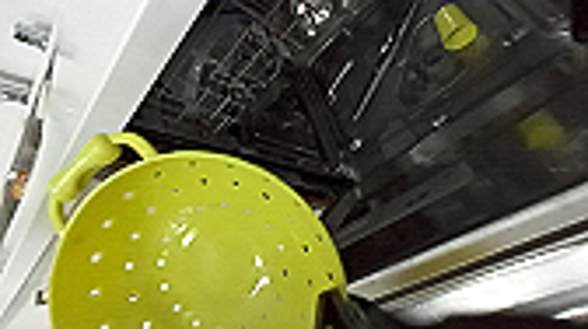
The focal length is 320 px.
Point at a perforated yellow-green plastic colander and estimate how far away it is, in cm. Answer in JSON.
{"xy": [197, 246], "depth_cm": 17.3}
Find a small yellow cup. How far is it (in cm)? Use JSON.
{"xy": [456, 26], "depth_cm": 67.2}
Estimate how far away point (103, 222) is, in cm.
15.4
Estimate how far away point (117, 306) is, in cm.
15.9
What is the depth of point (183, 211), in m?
0.168
